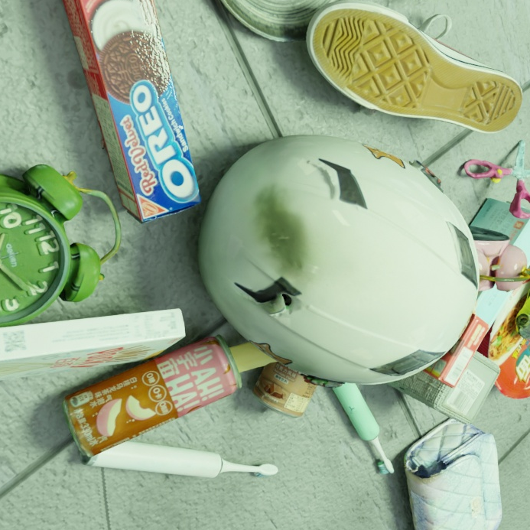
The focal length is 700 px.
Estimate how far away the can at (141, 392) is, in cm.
62.7
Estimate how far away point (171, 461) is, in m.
0.69
